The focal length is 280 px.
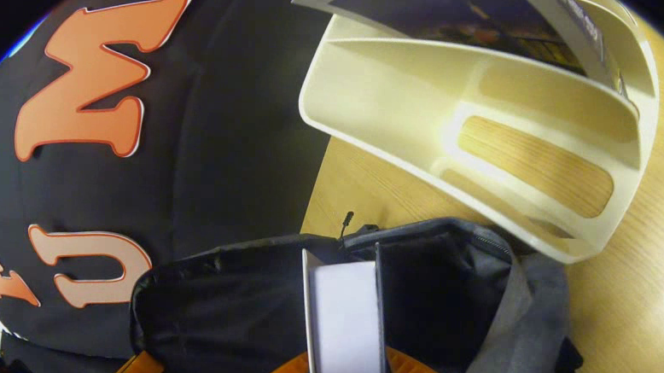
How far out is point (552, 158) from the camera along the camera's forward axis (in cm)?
19.7

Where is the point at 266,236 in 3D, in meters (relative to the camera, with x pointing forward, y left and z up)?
(0.620, 0.154, -0.128)

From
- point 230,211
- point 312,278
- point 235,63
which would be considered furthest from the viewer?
point 230,211

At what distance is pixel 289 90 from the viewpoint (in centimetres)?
48.6

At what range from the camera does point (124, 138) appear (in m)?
0.367

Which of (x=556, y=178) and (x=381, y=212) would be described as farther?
(x=381, y=212)

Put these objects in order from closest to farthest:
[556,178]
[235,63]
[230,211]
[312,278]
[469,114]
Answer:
[312,278]
[556,178]
[469,114]
[235,63]
[230,211]

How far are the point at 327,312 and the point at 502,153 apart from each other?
0.840 feet

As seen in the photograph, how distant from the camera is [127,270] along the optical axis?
451 millimetres

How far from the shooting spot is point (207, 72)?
394mm

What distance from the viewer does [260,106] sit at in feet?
1.571

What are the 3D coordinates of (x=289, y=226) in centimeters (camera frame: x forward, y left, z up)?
(64.7, 10.2, -10.8)

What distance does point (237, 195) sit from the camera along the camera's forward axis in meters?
0.558

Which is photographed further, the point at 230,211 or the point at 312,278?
the point at 230,211

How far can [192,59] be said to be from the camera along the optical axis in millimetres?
367

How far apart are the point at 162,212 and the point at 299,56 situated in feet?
1.394

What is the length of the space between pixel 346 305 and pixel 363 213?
367 mm

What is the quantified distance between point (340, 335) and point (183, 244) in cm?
53.5

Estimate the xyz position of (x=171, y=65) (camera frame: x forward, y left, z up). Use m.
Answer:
(0.354, 0.260, 0.246)

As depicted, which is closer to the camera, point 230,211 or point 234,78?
point 234,78

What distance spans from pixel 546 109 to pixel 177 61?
0.506 m

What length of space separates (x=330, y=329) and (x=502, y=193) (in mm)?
232

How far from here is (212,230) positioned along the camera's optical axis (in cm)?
54.8
